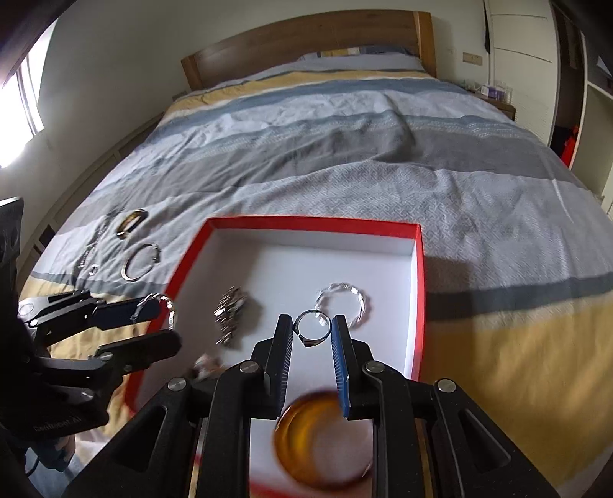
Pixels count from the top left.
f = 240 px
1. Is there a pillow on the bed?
Yes, there is bedding that looks like a pillow by the headboard.
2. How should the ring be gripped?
Gently, by its band, without squeezing hard.
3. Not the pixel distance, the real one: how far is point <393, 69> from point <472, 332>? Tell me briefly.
approx 139.8 cm
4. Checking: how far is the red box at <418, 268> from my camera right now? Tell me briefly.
Approximately 15.4 cm.
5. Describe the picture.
Black gripper fingers hold a small ring over a white-lined, red-rimmed box of jewellery on a bed with striped covers, with another black robot arm at the left.
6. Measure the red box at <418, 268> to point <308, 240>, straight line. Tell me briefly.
About 10.3 cm.
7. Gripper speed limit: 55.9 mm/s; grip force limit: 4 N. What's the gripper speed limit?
55.9 mm/s
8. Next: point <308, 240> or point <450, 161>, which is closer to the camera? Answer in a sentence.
Pretty sure it's point <308, 240>.
